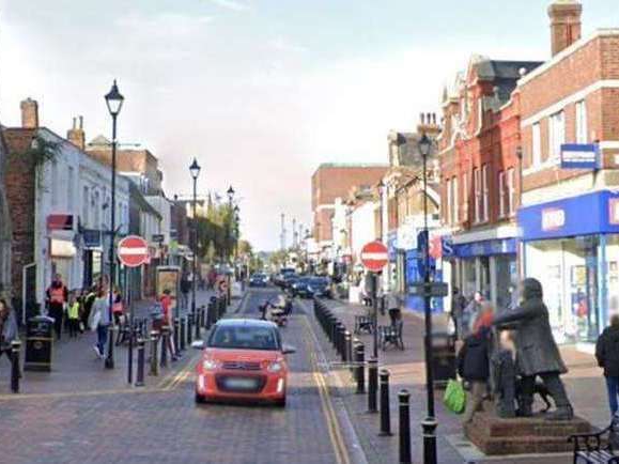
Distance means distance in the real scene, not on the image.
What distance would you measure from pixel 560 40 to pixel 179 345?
16.1 metres

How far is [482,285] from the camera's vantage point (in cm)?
4164

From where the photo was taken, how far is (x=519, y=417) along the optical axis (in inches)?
520

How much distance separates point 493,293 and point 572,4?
11.3 metres

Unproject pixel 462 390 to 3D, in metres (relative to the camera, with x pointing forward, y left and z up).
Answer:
(15.66, -2.28, -2.37)

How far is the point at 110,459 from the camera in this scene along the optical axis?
12.7 m

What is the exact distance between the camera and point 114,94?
82.0ft

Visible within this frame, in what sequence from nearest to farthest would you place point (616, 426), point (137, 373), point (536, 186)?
1. point (616, 426)
2. point (137, 373)
3. point (536, 186)

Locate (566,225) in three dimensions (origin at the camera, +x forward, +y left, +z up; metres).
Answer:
(28.65, -7.01, 0.19)

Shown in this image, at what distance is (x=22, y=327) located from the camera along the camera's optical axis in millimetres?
36722

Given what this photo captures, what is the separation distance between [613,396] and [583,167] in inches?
463

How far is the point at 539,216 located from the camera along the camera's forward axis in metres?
31.2

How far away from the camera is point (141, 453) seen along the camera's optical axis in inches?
518

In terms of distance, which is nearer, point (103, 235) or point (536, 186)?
point (536, 186)

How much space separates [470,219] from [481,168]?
2716 millimetres

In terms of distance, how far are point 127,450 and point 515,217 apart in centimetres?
2376

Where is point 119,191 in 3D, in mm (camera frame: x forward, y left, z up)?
(61324, 11002, 2319)

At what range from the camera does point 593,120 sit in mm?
26950

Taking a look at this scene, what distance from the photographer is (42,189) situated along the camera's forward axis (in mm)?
41835

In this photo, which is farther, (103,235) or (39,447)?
(103,235)

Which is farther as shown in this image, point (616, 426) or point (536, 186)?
point (536, 186)

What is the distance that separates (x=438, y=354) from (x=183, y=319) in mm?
15437

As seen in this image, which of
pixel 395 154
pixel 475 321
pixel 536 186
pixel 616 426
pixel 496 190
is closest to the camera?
pixel 616 426
